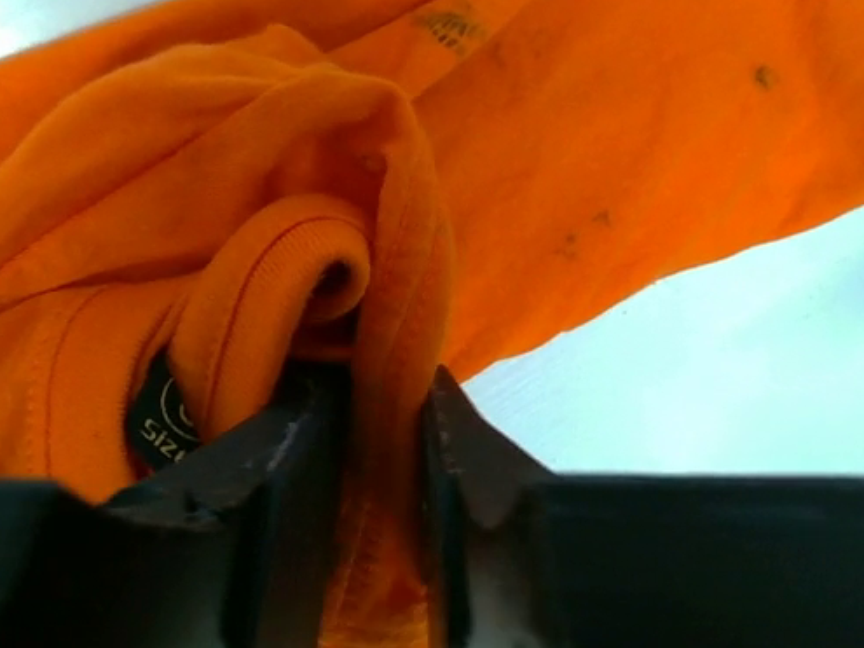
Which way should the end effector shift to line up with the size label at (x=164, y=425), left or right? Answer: left
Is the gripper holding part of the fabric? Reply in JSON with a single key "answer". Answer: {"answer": "yes"}
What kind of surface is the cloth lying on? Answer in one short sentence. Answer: The cloth is lying on a plain, pale white surface.
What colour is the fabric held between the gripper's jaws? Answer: Orange
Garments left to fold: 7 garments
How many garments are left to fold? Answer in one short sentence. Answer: There are 7 garments left to fold.
